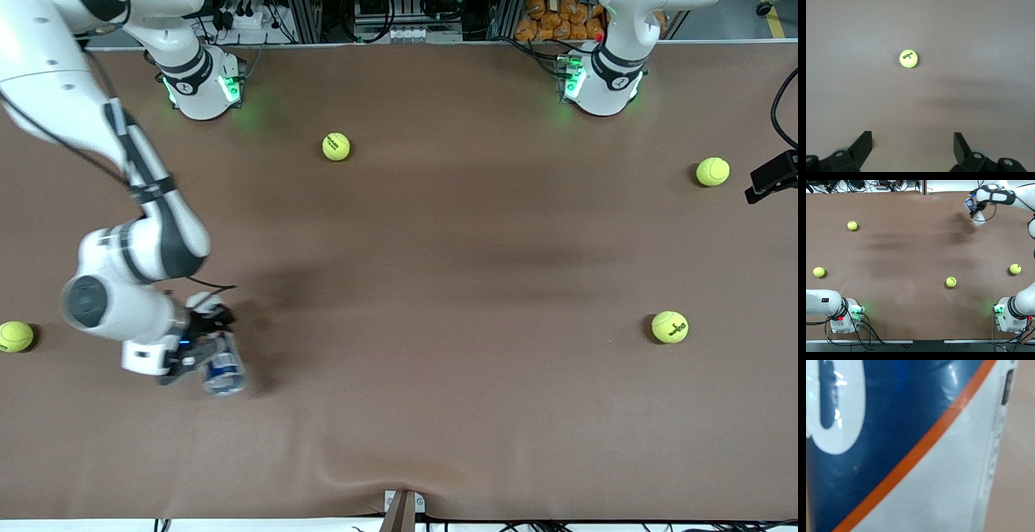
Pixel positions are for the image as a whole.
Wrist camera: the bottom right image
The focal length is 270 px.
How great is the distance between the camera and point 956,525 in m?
0.090

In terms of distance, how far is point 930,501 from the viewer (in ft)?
0.269

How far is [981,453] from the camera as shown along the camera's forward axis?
0.278ft

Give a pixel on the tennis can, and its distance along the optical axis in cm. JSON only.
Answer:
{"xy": [909, 427], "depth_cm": 7.3}

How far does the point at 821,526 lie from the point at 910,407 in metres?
0.054

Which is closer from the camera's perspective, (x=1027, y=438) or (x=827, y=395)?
(x=827, y=395)

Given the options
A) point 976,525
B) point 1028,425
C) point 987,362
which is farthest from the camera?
point 1028,425

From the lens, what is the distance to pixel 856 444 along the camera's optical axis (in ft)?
0.249

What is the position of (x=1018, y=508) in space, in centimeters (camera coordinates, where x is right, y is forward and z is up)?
(8.4, 23.8, -5.4)

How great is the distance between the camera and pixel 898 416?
0.072 m

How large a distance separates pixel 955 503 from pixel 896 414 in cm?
3.4

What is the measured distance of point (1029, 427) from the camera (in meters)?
0.223

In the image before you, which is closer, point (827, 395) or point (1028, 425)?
point (827, 395)

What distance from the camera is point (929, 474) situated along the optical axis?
7.9cm

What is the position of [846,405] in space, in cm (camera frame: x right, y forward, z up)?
(-2.0, 7.2, 1.1)

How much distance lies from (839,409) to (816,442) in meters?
0.015

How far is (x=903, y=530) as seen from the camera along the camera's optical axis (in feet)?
0.278

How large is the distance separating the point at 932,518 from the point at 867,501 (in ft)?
0.067
